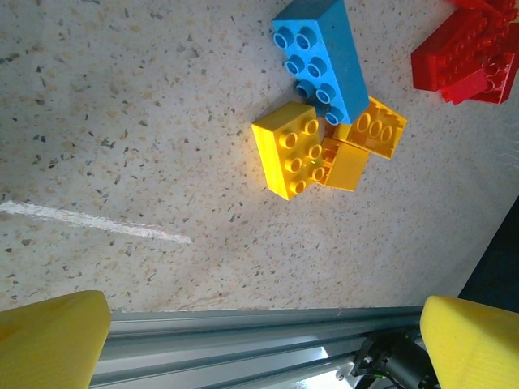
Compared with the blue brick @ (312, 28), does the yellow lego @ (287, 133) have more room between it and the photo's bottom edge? No
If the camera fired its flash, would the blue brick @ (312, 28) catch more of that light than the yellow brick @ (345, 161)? Yes
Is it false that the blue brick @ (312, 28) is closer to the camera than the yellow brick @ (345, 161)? No
